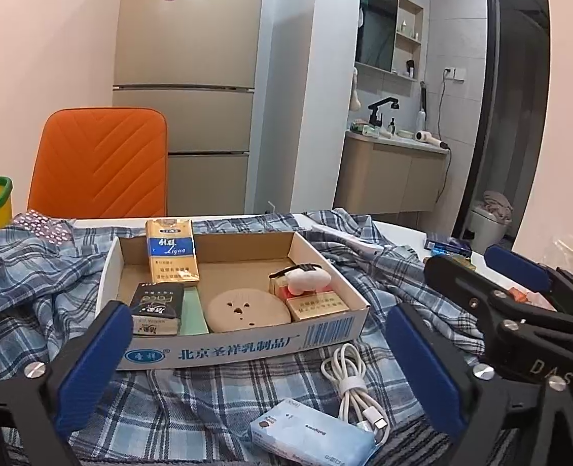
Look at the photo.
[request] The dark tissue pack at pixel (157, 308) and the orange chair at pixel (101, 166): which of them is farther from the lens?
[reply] the orange chair
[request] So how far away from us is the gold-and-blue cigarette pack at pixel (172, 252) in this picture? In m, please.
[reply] 0.334 m
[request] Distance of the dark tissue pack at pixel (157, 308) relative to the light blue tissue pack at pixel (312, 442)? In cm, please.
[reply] 16.7 cm
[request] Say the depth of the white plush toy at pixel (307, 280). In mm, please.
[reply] 300 mm
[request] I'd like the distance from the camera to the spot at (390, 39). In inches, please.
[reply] 65.2 in
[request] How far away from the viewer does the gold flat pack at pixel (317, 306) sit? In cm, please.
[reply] 30.1 cm
